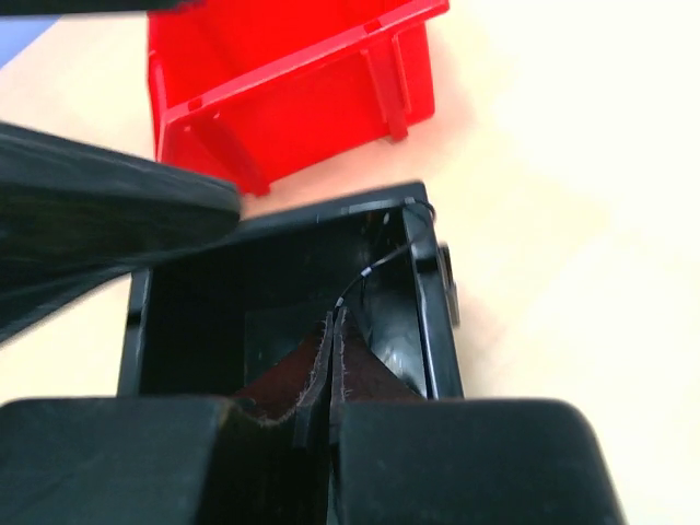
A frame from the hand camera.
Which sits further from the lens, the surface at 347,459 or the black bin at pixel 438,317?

The black bin at pixel 438,317 is the farther one.

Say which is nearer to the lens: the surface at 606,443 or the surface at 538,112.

That would be the surface at 606,443.

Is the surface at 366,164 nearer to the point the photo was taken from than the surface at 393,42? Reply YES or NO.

NO

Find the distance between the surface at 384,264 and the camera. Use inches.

It's 7.2 inches away.

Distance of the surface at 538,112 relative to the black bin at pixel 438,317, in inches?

6.6 inches or so.

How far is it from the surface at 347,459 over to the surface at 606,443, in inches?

It's about 7.3 inches.

